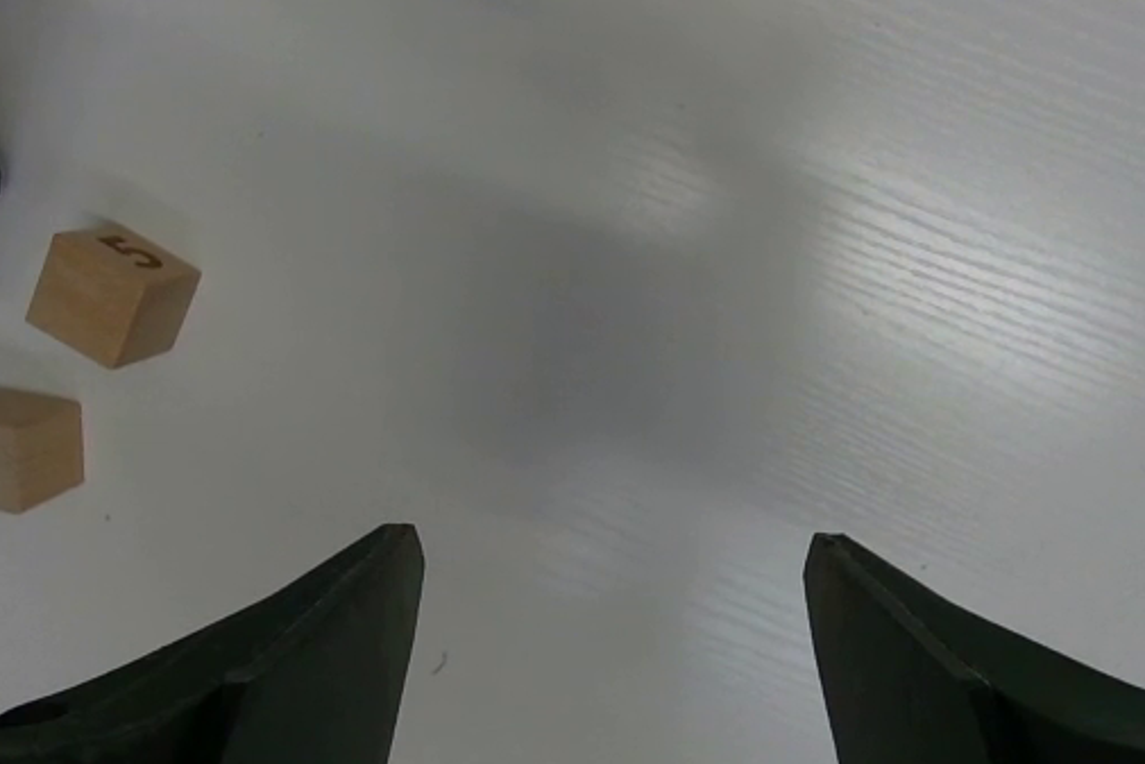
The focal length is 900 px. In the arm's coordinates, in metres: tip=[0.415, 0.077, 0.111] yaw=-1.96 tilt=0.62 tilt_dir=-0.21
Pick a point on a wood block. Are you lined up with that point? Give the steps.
Wood block: at (3, 447)
Spot straight below the gripper: (662, 395)
Offset right in the picture ≈ -0.200 m
Offset up in the picture ≈ -0.015 m
Picture right, in the arm's axes = (cos(yaw), sin(yaw)) = (cos(-1.96), sin(-1.96)) = (-0.379, -0.925)
Picture up, in the arm's axes = (-sin(yaw), cos(yaw)) = (0.925, -0.379)
Move = offset right × picture right + offset up × picture up = -0.200 × (-0.379, -0.925) + (-0.015) × (0.925, -0.379) = (0.062, 0.191) m
Goal = tip + move = (0.415, 0.077) + (0.062, 0.191) = (0.477, 0.268) m
Distance to move = √(0.062² + 0.191²) = 0.201 m
Lined up (within 0.02 m)? 0.201 ≥ 0.02, so no
